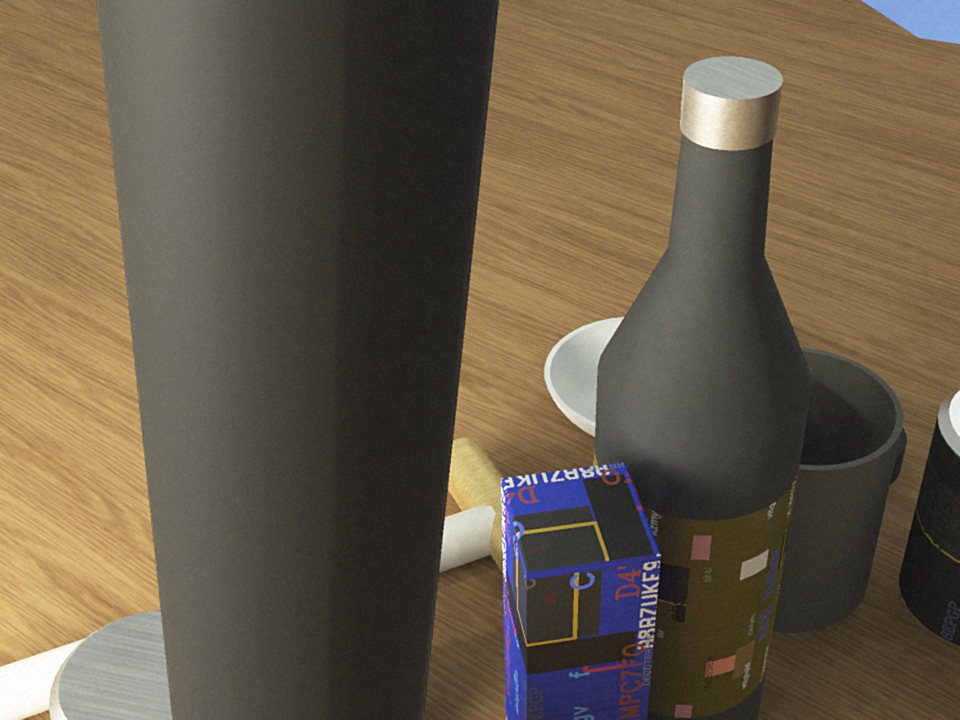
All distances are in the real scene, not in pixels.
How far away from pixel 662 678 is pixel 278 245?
37.3cm

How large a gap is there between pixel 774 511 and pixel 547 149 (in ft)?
1.850

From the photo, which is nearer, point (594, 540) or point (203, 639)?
point (203, 639)

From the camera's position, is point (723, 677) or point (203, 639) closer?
point (203, 639)

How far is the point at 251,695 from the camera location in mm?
265

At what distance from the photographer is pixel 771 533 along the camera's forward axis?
48.5 centimetres

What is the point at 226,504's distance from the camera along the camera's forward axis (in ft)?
0.758

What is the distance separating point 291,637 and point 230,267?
0.087 metres

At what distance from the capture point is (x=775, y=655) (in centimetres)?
61.0

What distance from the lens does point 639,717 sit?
0.468 metres

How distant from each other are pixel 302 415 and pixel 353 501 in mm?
24

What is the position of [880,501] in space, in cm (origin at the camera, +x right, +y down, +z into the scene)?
(17.8, 6.3, 59.0)

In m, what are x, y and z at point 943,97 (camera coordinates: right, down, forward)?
(0.366, -0.207, 1.050)

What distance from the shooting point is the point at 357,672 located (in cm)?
26.5

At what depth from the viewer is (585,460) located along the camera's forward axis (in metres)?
0.719

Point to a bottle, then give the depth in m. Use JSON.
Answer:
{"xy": [712, 403], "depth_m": 0.443}

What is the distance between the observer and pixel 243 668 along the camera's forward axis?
260 mm
